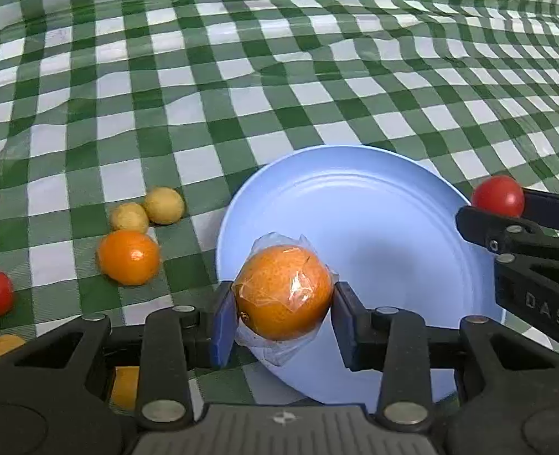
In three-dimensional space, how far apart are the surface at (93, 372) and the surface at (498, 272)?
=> Around 13.5 centimeters, point to point.
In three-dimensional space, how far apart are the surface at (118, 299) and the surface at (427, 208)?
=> Around 23.5 centimeters, point to point.
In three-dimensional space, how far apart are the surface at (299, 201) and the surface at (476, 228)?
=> Around 14.2 centimeters, point to point.
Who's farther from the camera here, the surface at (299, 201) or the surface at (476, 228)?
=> The surface at (299, 201).
